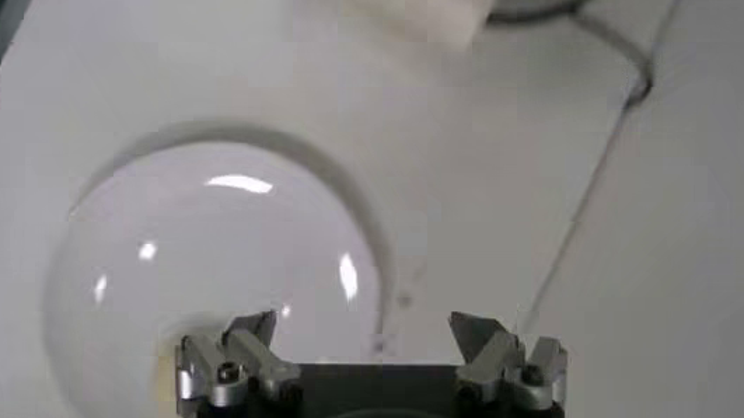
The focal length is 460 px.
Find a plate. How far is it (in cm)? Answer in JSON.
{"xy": [215, 236], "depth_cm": 45.3}
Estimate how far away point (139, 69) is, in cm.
43.3
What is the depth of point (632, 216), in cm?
54.7
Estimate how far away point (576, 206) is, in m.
0.532
